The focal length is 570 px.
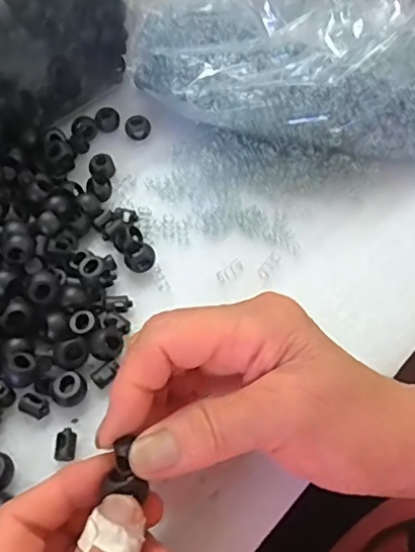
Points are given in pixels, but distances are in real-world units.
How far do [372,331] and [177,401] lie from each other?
0.393 feet

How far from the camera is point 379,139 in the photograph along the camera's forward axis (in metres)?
0.360

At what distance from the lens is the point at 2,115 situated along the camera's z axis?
0.372m

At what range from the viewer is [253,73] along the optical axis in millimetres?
353

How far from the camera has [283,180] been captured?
14.46 inches

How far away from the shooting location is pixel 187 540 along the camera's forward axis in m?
0.273

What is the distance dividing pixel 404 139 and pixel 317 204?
2.79 inches

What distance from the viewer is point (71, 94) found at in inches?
15.88

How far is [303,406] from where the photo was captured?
0.685 ft

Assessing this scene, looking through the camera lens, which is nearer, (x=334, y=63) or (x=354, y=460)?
(x=354, y=460)

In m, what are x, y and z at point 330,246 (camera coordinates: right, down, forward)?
(0.075, -0.018, 0.346)

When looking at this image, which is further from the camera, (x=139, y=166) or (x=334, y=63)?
(x=139, y=166)

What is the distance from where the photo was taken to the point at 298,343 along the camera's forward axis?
219 mm

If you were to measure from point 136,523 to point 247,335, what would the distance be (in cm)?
7.9

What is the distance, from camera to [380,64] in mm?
332

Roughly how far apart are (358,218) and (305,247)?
1.67 inches

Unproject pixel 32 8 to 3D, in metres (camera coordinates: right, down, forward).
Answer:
(-0.104, -0.159, 0.332)

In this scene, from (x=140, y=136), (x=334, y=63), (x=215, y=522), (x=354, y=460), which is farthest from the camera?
(x=140, y=136)

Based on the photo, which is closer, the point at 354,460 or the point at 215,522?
the point at 354,460

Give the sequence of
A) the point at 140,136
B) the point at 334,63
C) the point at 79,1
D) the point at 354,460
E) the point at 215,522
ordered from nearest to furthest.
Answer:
the point at 354,460 → the point at 215,522 → the point at 334,63 → the point at 79,1 → the point at 140,136

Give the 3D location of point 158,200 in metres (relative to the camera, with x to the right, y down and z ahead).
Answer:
(-0.032, -0.049, 0.369)

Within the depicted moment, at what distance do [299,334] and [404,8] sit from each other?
0.220 meters

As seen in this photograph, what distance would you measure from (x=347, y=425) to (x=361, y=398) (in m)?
0.013
